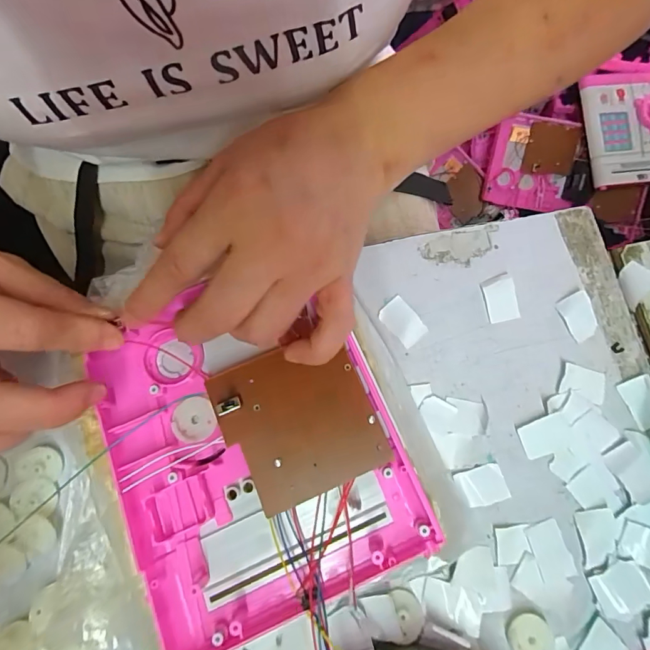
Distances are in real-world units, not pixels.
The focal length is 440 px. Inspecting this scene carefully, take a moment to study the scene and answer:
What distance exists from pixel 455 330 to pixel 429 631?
0.164 meters

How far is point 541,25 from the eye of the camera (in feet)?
0.681

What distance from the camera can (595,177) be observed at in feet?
2.022

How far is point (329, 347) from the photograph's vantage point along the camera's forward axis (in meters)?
0.207

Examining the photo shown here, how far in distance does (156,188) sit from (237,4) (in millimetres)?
173

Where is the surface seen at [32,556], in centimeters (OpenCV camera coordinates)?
(-15.7, 12.3, 24.4)

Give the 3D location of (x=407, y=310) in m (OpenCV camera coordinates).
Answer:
(0.053, -0.011, 0.280)

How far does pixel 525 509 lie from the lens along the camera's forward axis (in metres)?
0.265

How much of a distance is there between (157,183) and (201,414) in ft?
0.562

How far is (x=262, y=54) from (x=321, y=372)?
15.3 centimetres

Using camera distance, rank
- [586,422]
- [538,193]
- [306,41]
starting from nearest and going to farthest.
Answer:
1. [306,41]
2. [586,422]
3. [538,193]

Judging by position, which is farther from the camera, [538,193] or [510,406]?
[538,193]

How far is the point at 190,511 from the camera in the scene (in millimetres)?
222

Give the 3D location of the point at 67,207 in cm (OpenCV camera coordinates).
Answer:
(-20.1, -9.3, 32.8)

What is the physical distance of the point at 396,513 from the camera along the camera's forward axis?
221 millimetres

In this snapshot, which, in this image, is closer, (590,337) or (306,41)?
(306,41)

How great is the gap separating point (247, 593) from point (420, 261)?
208 millimetres

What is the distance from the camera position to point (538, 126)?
0.637m

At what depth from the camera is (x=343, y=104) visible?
0.205 m

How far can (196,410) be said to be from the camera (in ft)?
0.768

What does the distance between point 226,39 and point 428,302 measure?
18.8 centimetres

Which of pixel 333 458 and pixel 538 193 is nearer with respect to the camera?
pixel 333 458

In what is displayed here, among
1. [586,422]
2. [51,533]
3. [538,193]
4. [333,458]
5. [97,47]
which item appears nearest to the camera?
[97,47]
